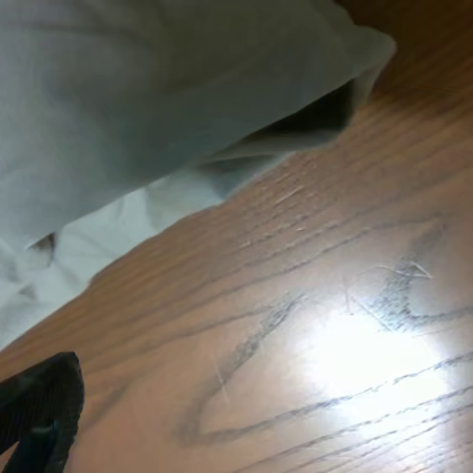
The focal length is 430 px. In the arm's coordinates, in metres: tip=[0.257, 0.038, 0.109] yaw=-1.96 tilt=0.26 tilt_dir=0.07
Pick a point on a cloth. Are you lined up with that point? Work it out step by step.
Cloth: at (83, 116)
Where the gripper would land: (322, 257)
Gap right in the image: about -0.074 m
Gap up in the image: about 0.064 m
Image right, in the arm's axes = (cos(yaw), sin(yaw)) = (cos(-1.96), sin(-1.96)) = (-0.379, -0.925)
Image up, in the arm's axes = (-sin(yaw), cos(yaw)) = (0.925, -0.379)
Move = gap right * image right + gap up * image up = -0.074 * (-0.379, -0.925) + 0.064 * (0.925, -0.379) = (0.087, 0.044) m
Goal = tip + move = (0.257, 0.038) + (0.087, 0.044) = (0.344, 0.082) m
Distance to move = sqrt(0.087^2 + 0.044^2) = 0.097 m
Lined up (within 0.02 m)? 0.097 >= 0.02, so no
